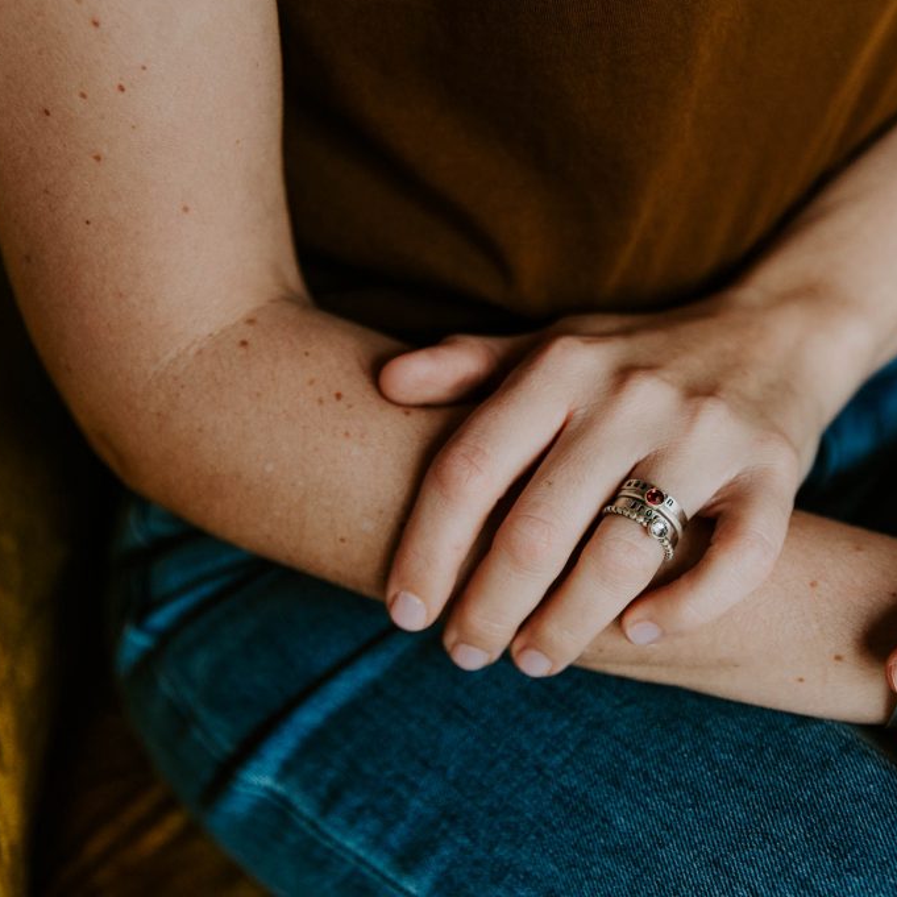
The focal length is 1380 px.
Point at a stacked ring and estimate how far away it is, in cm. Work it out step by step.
Pixel: (650, 513)
Edges: (618, 489), (680, 536)
Size in the image = √((680 - 618)² + (536 - 489)²) = 78 px
Real size ≈ 2.0 cm
Distance from the camera = focal length · real size / size in the image = 1380 · 2.0 / 78 = 35.4 cm
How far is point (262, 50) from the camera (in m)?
0.365
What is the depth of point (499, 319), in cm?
44.8
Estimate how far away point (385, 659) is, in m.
0.413
